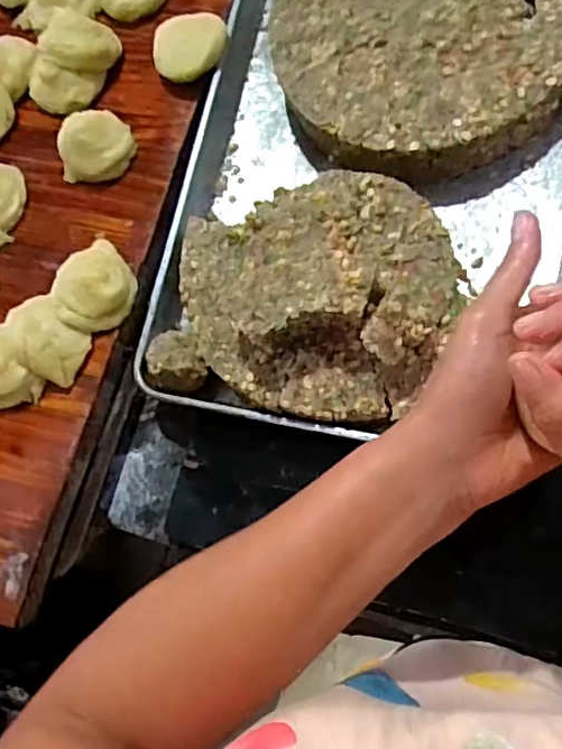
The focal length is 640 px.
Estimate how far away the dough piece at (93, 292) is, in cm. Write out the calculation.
Edges: (58, 315), (131, 267)
Real span ≈ 8.7 cm
Apparent span = √((131 − 58)² + (315 − 267)²) = 87 px
Depth = focal length × real span / apparent span = 640 × 8.7 / 87 = 64.0 cm
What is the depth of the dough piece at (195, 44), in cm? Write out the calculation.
Edges: (152, 44), (226, 44)
Real span ≈ 7.7 cm
Apparent span = 226 − 152 = 74 px
Depth = focal length × real span / apparent span = 640 × 7.7 / 74 = 66.6 cm
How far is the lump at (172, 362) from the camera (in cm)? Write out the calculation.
Edges: (176, 329), (176, 393)
Real span ≈ 6.3 cm
Apparent span = 393 − 329 = 64 px
Depth = focal length × real span / apparent span = 640 × 6.3 / 64 = 63.0 cm
